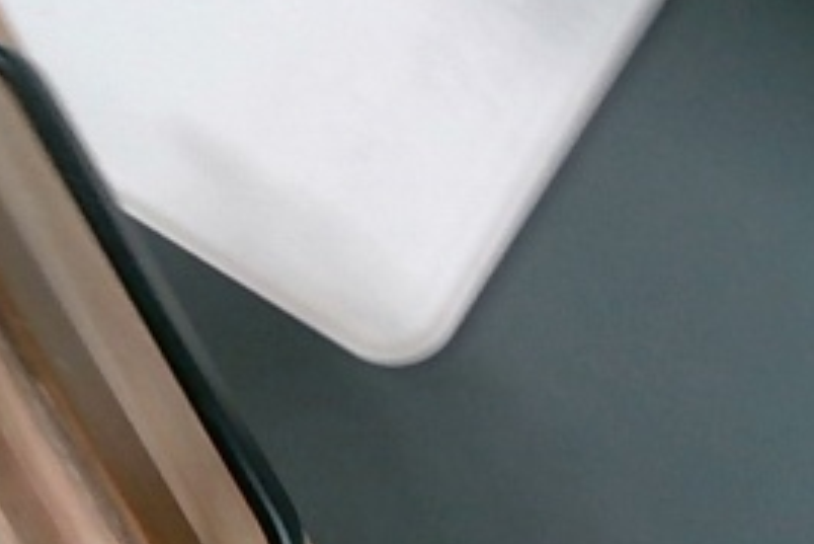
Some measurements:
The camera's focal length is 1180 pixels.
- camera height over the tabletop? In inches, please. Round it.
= 22
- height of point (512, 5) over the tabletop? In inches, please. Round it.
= 0
